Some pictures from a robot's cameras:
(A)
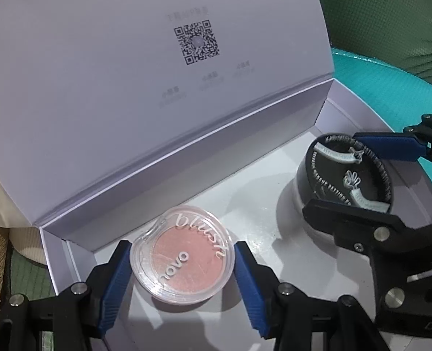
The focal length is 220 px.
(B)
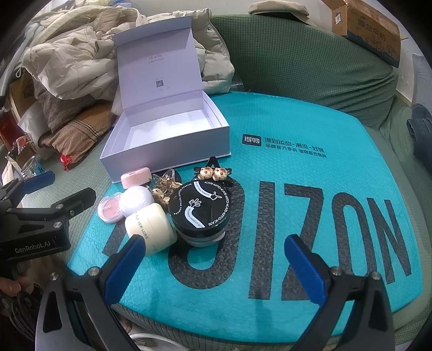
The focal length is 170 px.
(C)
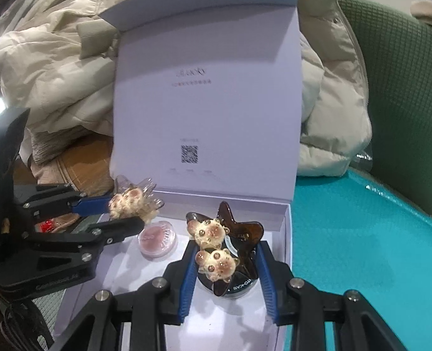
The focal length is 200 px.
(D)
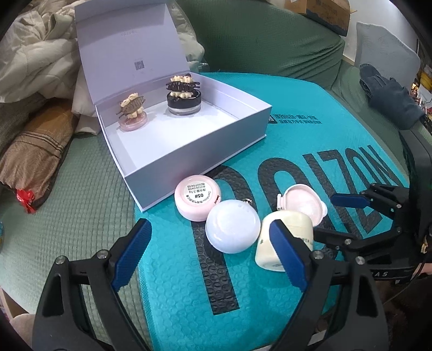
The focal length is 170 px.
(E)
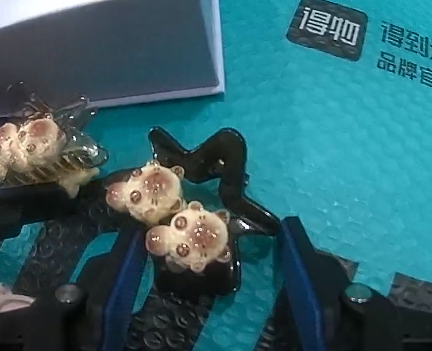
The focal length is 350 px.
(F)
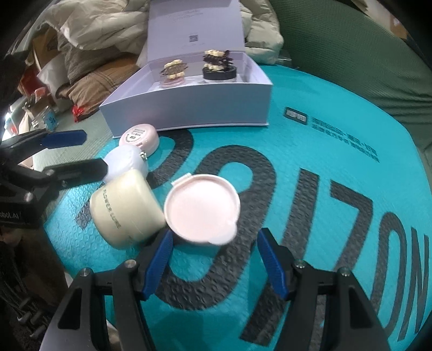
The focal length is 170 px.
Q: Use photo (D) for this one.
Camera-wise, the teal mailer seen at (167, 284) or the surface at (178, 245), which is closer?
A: teal mailer seen at (167, 284)
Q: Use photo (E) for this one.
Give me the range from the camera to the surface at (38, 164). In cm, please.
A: 11.5
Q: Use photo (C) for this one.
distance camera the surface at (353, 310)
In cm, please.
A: 4.8
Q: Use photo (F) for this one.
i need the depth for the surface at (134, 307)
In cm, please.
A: 4.6
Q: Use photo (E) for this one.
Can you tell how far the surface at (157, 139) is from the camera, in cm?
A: 12.6
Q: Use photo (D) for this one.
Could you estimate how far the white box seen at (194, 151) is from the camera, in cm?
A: 17.3
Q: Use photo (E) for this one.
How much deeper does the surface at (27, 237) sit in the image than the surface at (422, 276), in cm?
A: 2.5
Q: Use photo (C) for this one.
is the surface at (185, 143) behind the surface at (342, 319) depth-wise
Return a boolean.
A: True
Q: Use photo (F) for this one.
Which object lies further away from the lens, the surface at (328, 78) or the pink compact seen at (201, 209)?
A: surface at (328, 78)
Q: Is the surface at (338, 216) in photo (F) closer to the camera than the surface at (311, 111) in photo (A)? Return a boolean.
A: True
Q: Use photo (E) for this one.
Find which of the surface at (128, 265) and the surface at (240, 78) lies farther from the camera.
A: surface at (240, 78)
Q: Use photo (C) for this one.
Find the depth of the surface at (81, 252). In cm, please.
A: 9.6
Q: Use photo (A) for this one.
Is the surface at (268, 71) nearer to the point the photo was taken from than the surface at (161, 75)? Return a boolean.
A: False
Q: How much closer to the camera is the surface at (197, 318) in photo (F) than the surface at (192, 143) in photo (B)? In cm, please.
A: 15.8
